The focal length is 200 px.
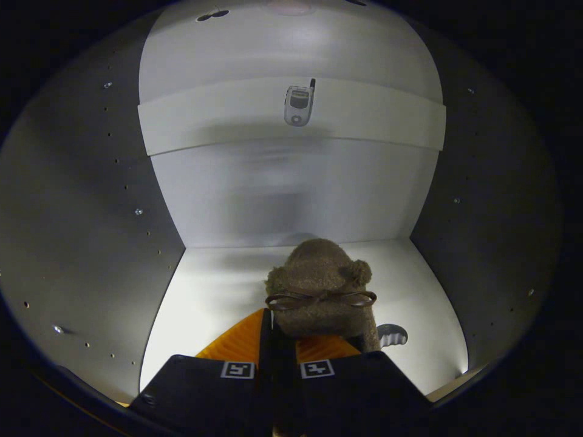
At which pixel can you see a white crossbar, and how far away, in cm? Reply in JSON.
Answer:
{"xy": [188, 121], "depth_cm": 14.5}

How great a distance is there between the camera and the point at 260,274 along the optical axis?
213mm

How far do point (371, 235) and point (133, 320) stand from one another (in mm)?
299

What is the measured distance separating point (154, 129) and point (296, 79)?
0.471 ft

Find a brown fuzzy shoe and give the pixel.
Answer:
(319, 273)

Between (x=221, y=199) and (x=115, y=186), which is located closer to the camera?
(x=115, y=186)

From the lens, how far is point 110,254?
4.16 inches

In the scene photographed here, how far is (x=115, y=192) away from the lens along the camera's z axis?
11.7 cm

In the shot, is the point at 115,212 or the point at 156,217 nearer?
the point at 115,212

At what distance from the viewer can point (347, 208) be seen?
8.83 inches

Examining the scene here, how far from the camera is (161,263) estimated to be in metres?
0.18

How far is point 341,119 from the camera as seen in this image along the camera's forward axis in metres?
0.16

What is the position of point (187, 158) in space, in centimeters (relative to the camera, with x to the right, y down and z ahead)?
(-10.1, -6.9, 16.9)

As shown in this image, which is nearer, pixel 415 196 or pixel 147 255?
pixel 147 255

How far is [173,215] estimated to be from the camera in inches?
8.41

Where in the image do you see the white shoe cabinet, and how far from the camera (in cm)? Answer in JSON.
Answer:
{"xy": [225, 291], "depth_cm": 18.8}

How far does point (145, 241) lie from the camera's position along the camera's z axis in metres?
0.16

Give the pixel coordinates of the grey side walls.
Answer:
(85,230)

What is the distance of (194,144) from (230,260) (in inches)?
6.26

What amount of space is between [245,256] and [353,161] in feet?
0.58

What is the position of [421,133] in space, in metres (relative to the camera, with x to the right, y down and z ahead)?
(0.144, -0.109, 0.165)
